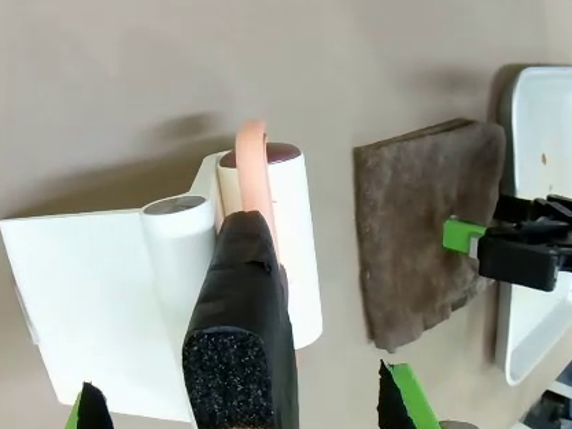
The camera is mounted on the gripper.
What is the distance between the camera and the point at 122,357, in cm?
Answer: Around 20.5 cm
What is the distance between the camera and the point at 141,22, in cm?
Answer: Around 23.5 cm
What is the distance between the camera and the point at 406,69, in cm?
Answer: Around 36.6 cm
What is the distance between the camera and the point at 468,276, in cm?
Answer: Around 42.4 cm
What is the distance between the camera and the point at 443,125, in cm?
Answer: Around 40.0 cm
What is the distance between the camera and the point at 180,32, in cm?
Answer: Around 24.9 cm
